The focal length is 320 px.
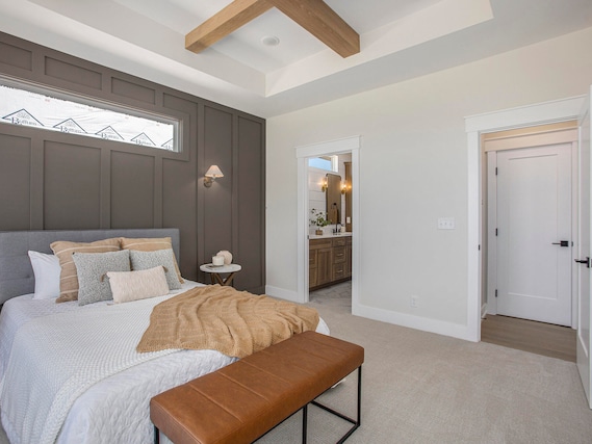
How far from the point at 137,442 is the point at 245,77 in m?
3.68

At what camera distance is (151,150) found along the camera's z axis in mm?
3579

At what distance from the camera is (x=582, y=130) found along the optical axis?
8.14 feet

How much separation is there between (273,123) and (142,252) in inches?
117

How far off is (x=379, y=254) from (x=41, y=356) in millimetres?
3281

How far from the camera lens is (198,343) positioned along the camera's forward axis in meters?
1.67

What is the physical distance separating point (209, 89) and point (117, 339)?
3099 mm

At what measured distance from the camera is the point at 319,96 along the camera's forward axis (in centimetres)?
413

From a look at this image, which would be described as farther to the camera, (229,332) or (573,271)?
(573,271)

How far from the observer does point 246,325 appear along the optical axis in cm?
194

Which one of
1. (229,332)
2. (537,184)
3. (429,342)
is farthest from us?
(537,184)

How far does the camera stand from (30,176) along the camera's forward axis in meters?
2.74

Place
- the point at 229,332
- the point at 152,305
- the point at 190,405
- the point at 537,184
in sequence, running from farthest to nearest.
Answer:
the point at 537,184 → the point at 152,305 → the point at 229,332 → the point at 190,405

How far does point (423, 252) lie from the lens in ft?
11.7

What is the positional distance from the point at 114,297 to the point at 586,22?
427 centimetres

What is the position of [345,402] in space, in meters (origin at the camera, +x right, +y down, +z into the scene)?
(0.33, 1.19, 2.14)

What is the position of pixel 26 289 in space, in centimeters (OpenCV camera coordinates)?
(-228, 57, 262)

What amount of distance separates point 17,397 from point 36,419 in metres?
0.41

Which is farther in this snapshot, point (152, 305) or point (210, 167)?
point (210, 167)

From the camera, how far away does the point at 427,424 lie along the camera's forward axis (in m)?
1.94

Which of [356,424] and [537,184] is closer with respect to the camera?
[356,424]

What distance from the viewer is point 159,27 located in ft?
9.83

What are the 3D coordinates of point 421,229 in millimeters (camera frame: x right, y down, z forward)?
(1366, 79, 3584)
